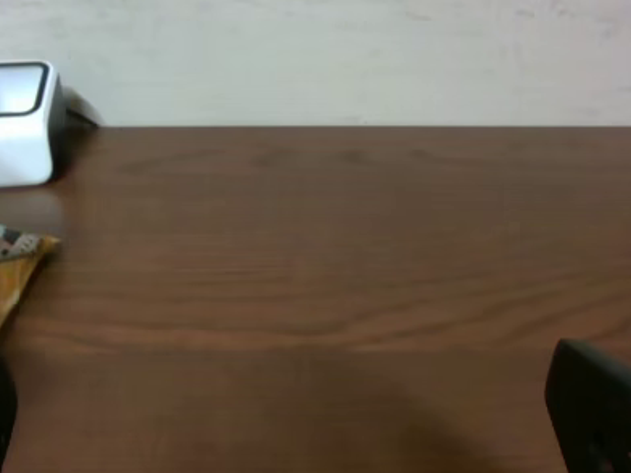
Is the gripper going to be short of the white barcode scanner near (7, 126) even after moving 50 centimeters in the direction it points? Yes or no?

No.

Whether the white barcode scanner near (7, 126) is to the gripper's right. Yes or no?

No.

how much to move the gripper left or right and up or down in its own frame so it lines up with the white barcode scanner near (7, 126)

23.7 centimeters to the left / 5.6 centimeters down.

